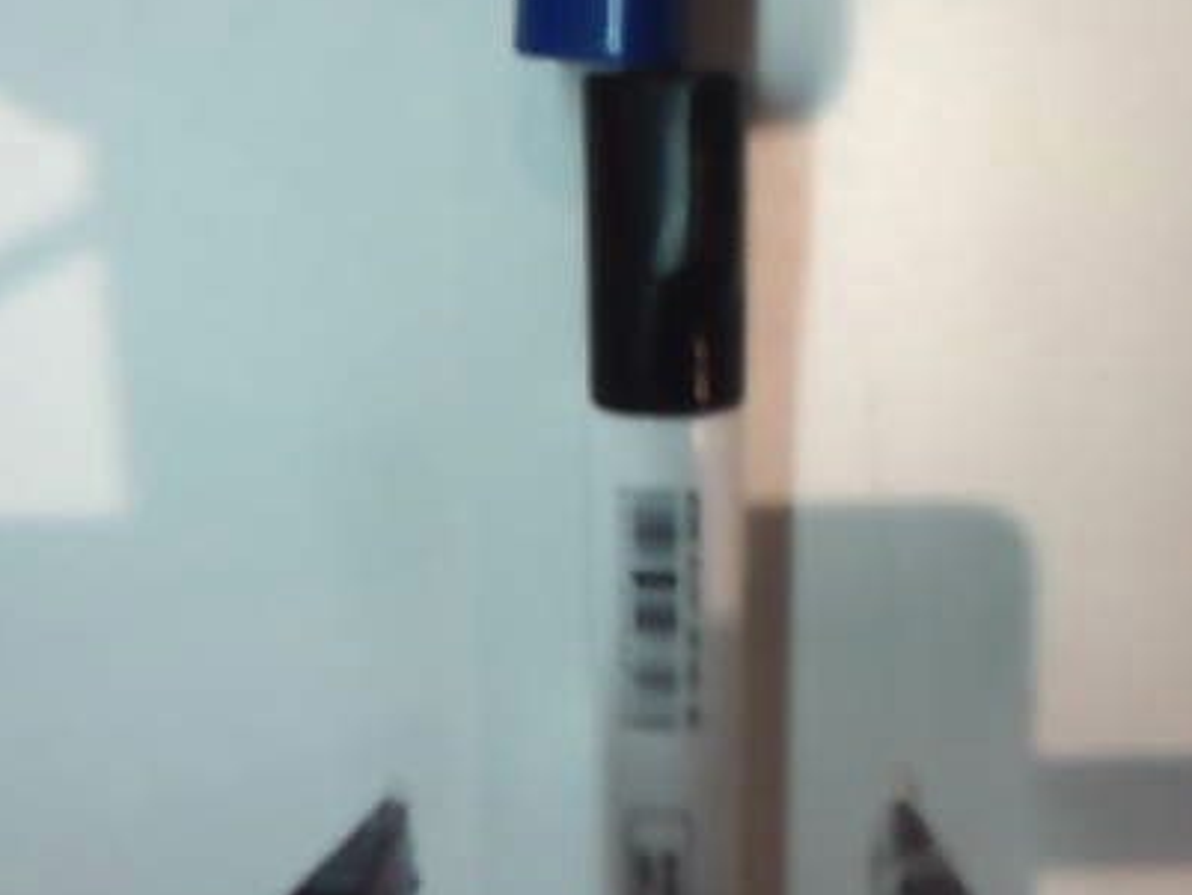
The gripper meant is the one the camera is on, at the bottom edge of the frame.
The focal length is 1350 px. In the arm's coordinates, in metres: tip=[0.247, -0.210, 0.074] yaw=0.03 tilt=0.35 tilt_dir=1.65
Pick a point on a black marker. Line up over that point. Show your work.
Black marker: pixel (658, 727)
Going straight down, the gripper lands at: (686, 659)
Error right in the image: about -0.003 m
Error up in the image: about -0.007 m
Image right, in the arm's axes = (cos(yaw), sin(yaw)) = (cos(0.03), sin(0.03)) = (1.000, 0.030)
Image up, in the arm's axes = (-sin(yaw), cos(yaw)) = (-0.030, 1.000)
Move = error right * image right + error up * image up = -0.003 * (1.000, 0.030) + (-0.007) * (-0.030, 1.000) = (-0.003, -0.007) m
New position = tip + move = (0.247, -0.210) + (-0.003, -0.007) = (0.244, -0.217) m
Distance to move = sqrt((-0.003)^2 + (-0.007)^2) = 0.008 m
Already lined up (within 0.02 m)? 0.008 < 0.02, so yes
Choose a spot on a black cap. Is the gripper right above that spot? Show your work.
Black cap: pixel (664, 245)
Going straight down, the gripper lands at: (686, 659)
Error right in the image: about -0.003 m
Error up in the image: about 0.039 m
Image right, in the arm's axes = (cos(yaw), sin(yaw)) = (cos(0.03), sin(0.03)) = (1.000, 0.030)
Image up, in the arm's axes = (-sin(yaw), cos(yaw)) = (-0.030, 1.000)
Move = error right * image right + error up * image up = -0.003 * (1.000, 0.030) + 0.039 * (-0.030, 1.000) = (-0.004, 0.039) m
New position = tip + move = (0.247, -0.210) + (-0.004, 0.039) = (0.243, -0.171) m
Distance to move = sqrt((-0.004)^2 + 0.039^2) = 0.039 m
Lined up (within 0.02 m)? 0.039 >= 0.02, so no
